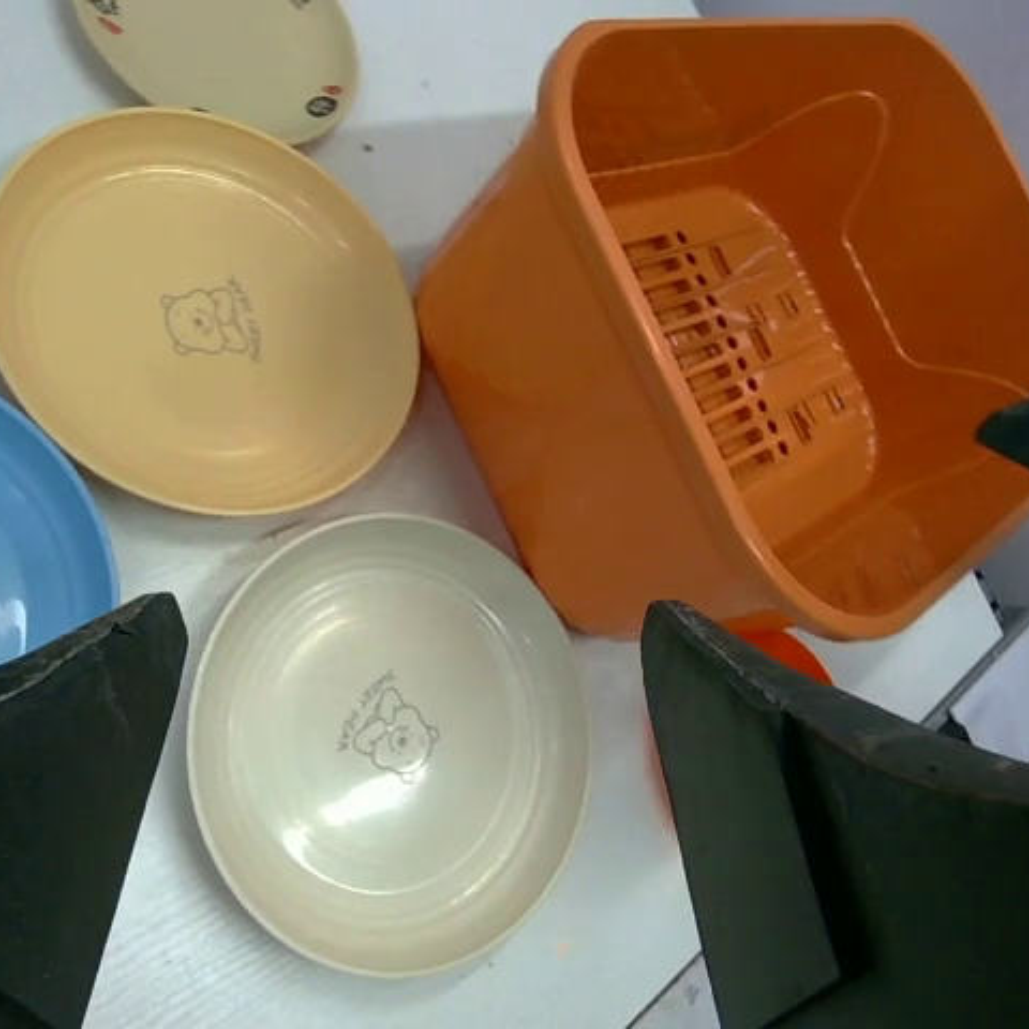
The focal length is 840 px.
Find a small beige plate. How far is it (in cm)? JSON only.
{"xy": [271, 65], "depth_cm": 45.7}
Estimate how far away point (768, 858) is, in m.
0.09
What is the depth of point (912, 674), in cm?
60.6
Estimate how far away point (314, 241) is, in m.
0.43
